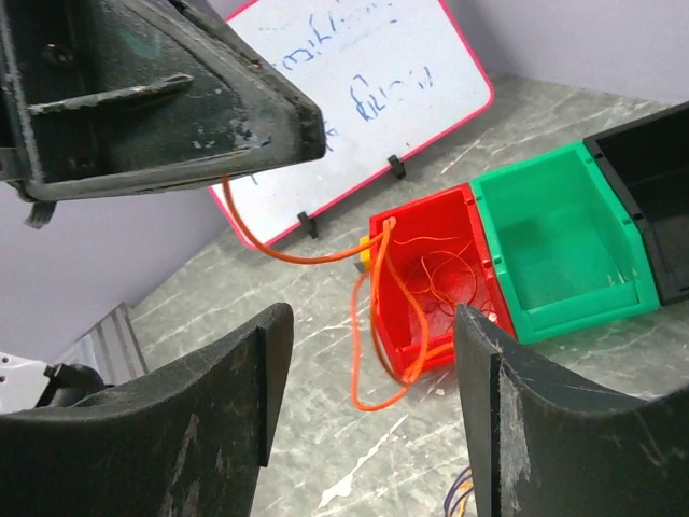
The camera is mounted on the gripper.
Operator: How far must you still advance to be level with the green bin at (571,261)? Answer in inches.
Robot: 8.9 inches.
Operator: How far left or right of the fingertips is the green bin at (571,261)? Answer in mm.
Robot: 192 millimeters to the right.
